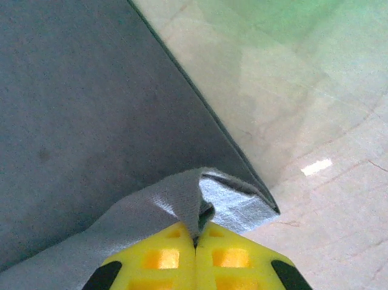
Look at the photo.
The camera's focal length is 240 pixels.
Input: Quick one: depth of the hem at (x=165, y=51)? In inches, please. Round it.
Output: Its depth is about 6 inches.
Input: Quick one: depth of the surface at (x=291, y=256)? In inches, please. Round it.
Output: Its depth is about 7 inches.
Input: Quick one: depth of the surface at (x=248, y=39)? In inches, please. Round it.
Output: Its depth is about 5 inches.
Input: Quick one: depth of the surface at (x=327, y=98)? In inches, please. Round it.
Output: Its depth is about 6 inches.
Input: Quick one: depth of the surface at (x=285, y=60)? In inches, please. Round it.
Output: Its depth is about 5 inches.
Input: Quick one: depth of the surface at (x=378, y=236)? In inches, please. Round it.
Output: Its depth is about 7 inches.
